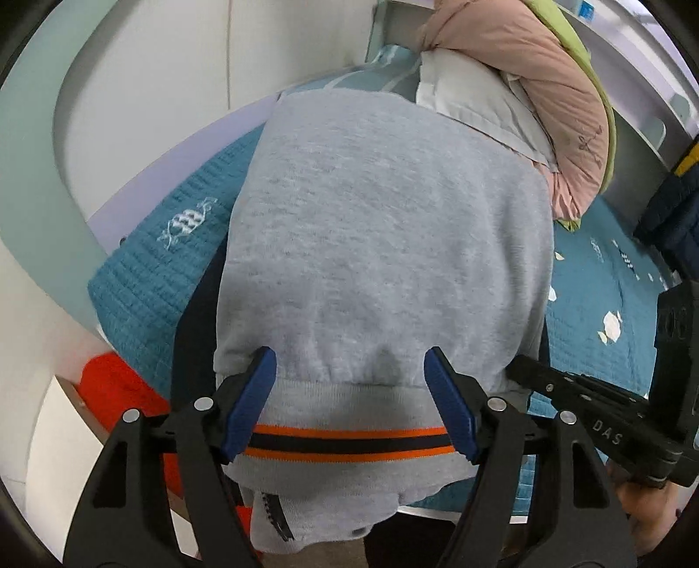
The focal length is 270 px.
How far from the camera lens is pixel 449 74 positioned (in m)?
0.385

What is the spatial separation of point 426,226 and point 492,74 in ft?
1.740

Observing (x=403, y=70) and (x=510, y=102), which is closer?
(x=510, y=102)

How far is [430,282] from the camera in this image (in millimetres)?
132

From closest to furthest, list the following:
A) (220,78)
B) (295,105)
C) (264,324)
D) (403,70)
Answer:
1. (264,324)
2. (295,105)
3. (220,78)
4. (403,70)

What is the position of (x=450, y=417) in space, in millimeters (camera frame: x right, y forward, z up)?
(33, 76, -45)

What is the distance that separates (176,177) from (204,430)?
1.328 ft

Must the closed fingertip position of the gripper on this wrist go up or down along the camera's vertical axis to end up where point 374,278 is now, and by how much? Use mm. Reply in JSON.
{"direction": "up", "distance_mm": 36}

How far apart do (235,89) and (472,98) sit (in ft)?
1.460

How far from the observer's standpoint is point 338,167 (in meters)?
0.130

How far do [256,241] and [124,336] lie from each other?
25.6cm

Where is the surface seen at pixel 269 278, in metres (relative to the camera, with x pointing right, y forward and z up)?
(-0.033, 0.107, 0.001)

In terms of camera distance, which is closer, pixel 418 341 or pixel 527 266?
pixel 418 341

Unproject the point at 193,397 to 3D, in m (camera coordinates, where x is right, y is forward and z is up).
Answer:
(-0.086, 0.119, -0.064)

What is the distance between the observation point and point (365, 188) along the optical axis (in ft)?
0.430

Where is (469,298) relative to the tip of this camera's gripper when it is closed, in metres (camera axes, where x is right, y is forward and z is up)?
(0.067, 0.007, 0.025)

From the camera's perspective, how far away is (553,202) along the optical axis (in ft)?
1.412

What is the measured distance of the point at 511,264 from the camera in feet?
0.492

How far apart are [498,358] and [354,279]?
4.10 inches

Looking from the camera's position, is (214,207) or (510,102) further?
(510,102)

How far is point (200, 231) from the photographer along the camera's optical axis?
12.19 inches

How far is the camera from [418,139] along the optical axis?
0.148m

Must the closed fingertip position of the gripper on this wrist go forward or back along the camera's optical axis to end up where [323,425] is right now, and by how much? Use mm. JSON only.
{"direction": "back", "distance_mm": 26}

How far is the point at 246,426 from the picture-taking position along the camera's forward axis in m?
0.070

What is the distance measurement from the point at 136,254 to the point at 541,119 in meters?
0.764

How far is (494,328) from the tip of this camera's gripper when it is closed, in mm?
88

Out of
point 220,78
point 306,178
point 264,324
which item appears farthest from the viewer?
point 220,78
